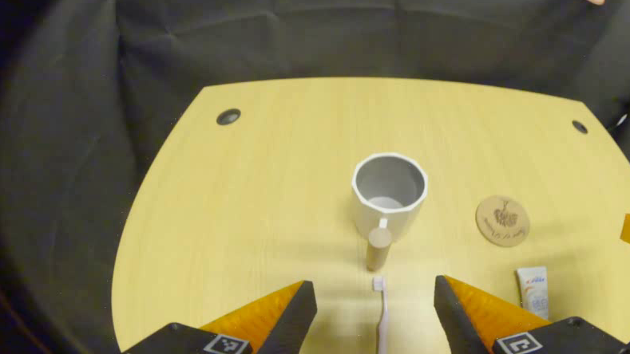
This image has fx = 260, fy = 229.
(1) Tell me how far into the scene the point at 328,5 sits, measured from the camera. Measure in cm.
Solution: The point at 328,5 lies at roughly 52.2 cm from the camera.
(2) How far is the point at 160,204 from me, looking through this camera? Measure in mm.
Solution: From where the picture was taken, the point at 160,204 is about 484 mm away.
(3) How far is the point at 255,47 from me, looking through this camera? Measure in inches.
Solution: From the lens, the point at 255,47 is about 25.7 in away.
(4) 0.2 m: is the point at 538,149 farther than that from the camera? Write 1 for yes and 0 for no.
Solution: 1
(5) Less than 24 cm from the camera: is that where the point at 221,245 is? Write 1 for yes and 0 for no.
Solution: 0
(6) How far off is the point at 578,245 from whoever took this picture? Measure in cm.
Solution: The distance from the camera to the point at 578,245 is 22.2 cm.
